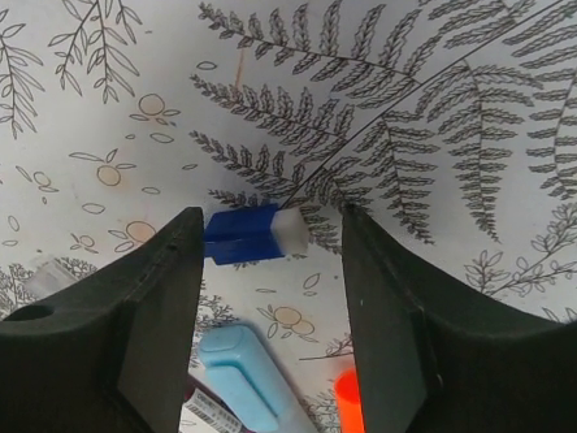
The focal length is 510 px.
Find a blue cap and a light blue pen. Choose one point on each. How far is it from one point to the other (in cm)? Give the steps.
Blue cap: pixel (235, 234), depth ≈ 15.0 cm
Light blue pen: pixel (242, 371), depth ≈ 18.3 cm
Gap in the image plane ≈ 5.4 cm
Depth gap = 18.3 − 15.0 = 3.3 cm
Straight-line distance = √(gap in the image plane² + depth gap²) = √(5.4² + 3.3²) = 6.3 cm
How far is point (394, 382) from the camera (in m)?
0.08
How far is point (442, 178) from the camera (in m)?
0.14
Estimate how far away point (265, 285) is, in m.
0.18
